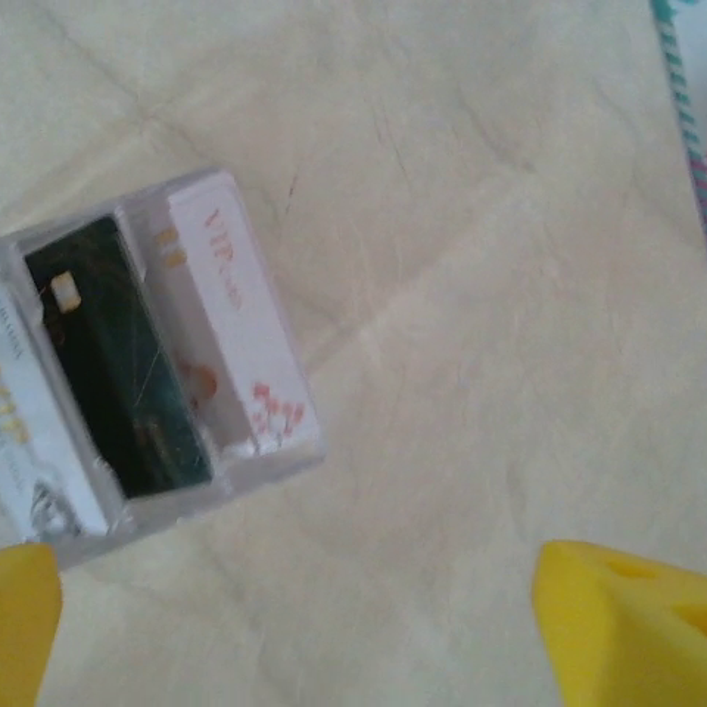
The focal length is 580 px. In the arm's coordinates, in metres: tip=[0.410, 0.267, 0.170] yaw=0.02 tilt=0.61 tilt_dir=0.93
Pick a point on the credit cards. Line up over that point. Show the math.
Credit cards: pixel (102, 368)
Spot straight below the gripper: (166, 467)
Error right in the image ≈ -0.019 m
Error up in the image ≈ 0.032 m
Image right, in the arm's axes = (cos(yaw), sin(yaw)) = (cos(0.02), sin(0.02)) = (1.000, 0.020)
Image up, in the arm's axes = (-sin(yaw), cos(yaw)) = (-0.020, 1.000)
Move = error right * image right + error up * image up = -0.019 * (1.000, 0.020) + 0.032 * (-0.020, 1.000) = (-0.020, 0.032) m
Goal = tip + move = (0.410, 0.267) + (-0.020, 0.032) = (0.390, 0.299) m
Distance to move = sqrt((-0.020)^2 + 0.032^2) = 0.038 m
Lined up before the move (within 0.02 m)? 0.038 >= 0.02, so no
